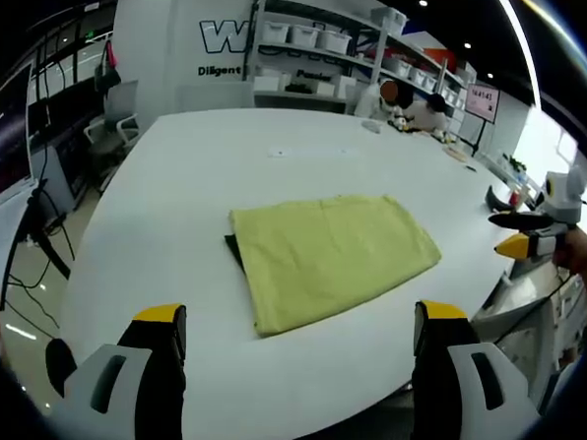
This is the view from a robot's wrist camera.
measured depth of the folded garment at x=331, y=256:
0.311 m
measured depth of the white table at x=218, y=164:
0.478 m
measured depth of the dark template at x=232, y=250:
0.296 m
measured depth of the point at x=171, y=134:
0.617 m
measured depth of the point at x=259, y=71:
1.820 m
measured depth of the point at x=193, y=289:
0.238 m
